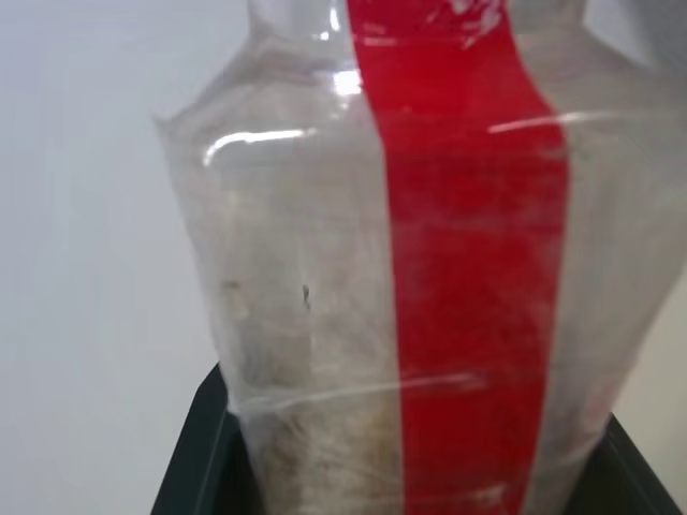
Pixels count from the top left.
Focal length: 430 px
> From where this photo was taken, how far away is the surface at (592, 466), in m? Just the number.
0.068
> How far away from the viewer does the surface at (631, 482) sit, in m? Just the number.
0.061
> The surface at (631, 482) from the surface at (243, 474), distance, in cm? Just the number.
5.8
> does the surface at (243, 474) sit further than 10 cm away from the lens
no
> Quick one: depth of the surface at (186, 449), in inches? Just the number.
2.4
